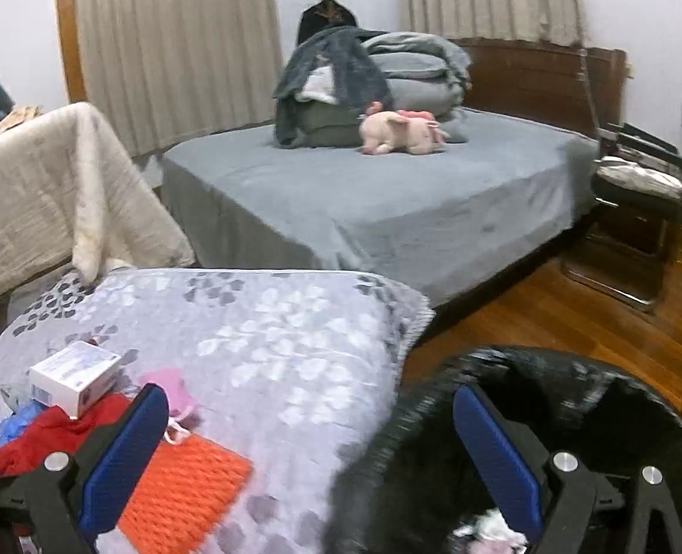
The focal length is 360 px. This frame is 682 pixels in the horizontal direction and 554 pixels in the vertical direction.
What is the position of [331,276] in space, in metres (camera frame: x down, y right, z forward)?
(-0.001, -0.012, 0.448)

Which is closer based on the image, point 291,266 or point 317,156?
point 291,266

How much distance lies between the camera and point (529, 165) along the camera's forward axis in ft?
3.646

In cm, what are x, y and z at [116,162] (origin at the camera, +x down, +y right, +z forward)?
(-21.1, -39.6, 52.9)

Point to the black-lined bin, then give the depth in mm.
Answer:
[427, 404], 240 mm

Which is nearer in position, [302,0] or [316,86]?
[316,86]

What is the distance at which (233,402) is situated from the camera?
0.290 meters

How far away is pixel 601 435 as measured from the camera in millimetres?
236

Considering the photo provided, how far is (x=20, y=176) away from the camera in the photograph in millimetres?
405

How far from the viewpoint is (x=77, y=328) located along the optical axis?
0.389m

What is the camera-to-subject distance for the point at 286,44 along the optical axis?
95.70 inches

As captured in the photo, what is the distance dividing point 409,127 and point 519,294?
0.716 meters

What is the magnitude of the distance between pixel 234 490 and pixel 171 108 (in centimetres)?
257.6

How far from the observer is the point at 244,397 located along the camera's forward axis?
29.4 cm

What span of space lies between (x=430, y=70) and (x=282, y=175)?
749mm

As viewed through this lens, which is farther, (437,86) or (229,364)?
(437,86)

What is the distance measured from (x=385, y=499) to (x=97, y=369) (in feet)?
0.884

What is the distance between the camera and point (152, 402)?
9.1cm

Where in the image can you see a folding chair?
(644, 200)

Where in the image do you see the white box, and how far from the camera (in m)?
(76, 375), 0.238 m
